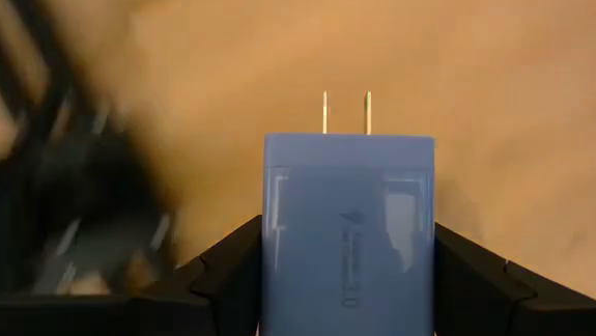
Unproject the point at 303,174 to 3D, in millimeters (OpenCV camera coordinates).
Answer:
(1, 2, 88)

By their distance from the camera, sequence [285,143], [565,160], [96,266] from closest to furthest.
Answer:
[285,143] < [565,160] < [96,266]

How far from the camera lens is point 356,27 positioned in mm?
266

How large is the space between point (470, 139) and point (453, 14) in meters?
0.097

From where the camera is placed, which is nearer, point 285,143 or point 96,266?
point 285,143

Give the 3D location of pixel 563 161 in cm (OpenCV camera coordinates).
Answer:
(20.3, -0.5, 24.8)

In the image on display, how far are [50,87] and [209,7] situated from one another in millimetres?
164

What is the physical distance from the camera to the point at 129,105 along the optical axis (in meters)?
0.301

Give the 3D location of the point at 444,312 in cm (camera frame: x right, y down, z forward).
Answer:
(3.6, 3.6, 8.1)

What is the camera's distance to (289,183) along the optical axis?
89 millimetres

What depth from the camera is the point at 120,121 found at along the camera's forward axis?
0.301 m

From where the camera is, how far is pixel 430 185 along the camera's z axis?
3.38 inches

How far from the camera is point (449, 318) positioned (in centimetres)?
7.9

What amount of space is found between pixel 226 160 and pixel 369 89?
13.3cm

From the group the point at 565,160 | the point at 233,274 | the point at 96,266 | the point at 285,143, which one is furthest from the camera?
the point at 96,266

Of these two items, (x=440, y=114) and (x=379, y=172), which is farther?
(x=440, y=114)

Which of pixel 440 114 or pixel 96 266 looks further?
pixel 96 266

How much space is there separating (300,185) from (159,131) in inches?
9.69

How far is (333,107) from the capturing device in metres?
0.273

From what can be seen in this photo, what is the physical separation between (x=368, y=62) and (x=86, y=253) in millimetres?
272

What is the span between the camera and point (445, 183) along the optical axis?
10.34 inches

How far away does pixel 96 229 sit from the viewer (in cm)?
26.6

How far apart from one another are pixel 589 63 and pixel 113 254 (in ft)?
1.346
